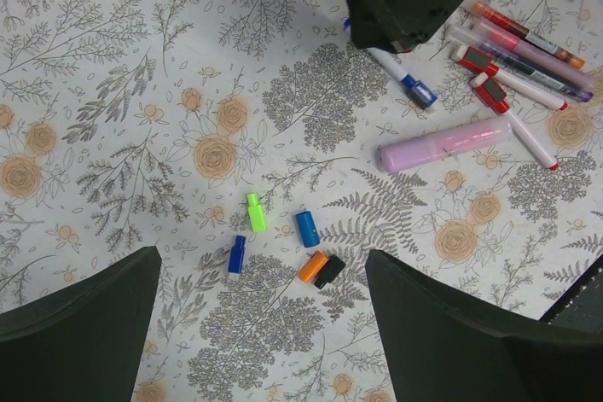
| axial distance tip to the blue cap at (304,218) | 12.2 centimetres |
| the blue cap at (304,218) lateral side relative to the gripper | right |
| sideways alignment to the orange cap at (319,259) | right: 4.8 centimetres |
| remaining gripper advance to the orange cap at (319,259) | 9.9 centimetres |
